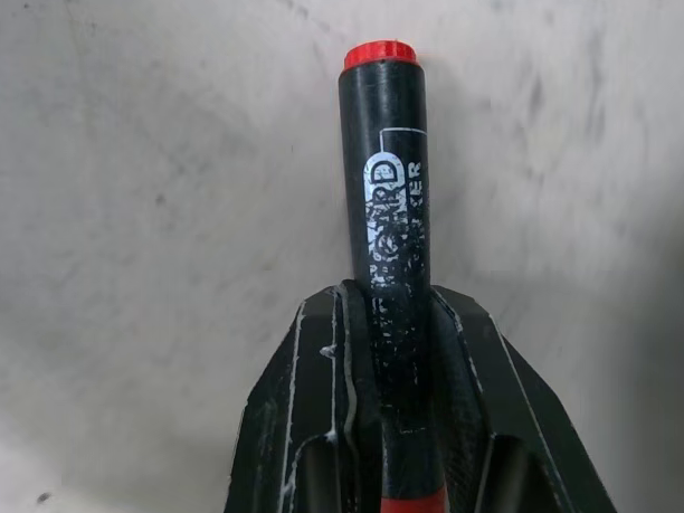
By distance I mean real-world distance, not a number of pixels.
est. distance the point at <155, 60> to the point at <116, 265>:
5 cm.
the point at <681, 19> range from camera:
11 cm.
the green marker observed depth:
Not visible.
red marker visible:
Yep.
